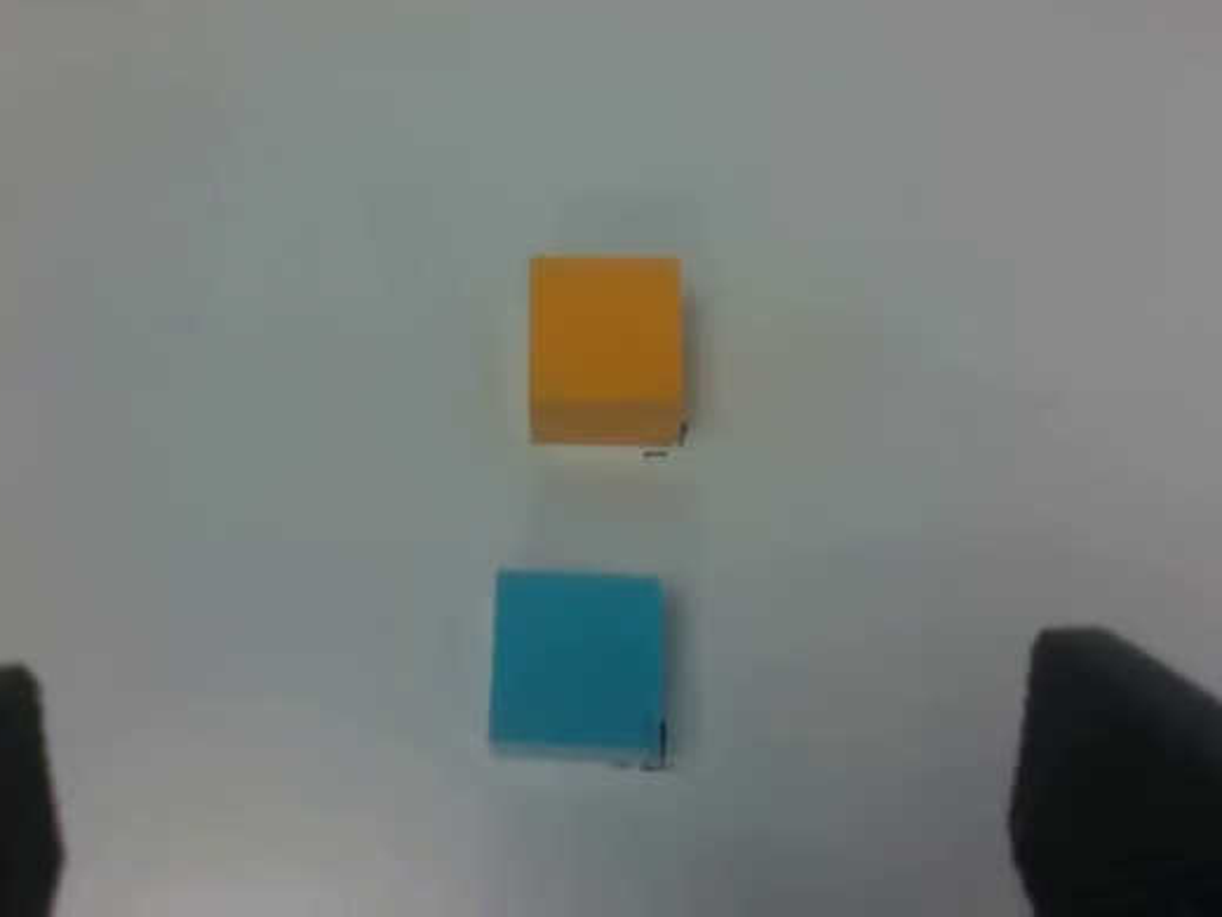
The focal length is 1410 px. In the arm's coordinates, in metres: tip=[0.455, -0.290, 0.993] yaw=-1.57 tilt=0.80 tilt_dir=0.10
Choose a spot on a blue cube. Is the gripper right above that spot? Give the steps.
Blue cube: pixel (576, 664)
Going straight down, the gripper lands at: (585, 889)
Error right in the picture ≈ 0.001 m
Error up in the picture ≈ 0.048 m
Picture right, in the arm's axes = (cos(yaw), sin(yaw)) = (cos(-1.57), sin(-1.57)) = (0.001, -1.000)
Picture up, in the arm's axes = (-sin(yaw), cos(yaw)) = (1.000, 0.001)
Move = error right × picture right + error up × picture up = 0.001 × (0.001, -1.000) + 0.048 × (1.000, 0.001) = (0.048, -0.001) m
Goal = tip + move = (0.455, -0.290) + (0.048, -0.001) = (0.503, -0.291) m
Length of the move = √(0.048² + (-0.001)²) = 0.048 m
Lined up (within 0.02 m)? 0.048 ≥ 0.02, so no
